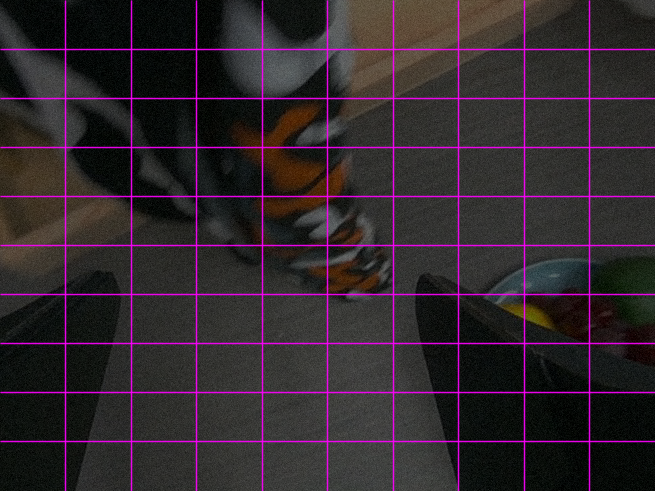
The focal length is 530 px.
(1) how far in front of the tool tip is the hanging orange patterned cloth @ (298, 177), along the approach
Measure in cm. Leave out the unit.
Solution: 5.8
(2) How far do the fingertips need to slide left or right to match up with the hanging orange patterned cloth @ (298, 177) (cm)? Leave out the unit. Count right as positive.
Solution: 1.2
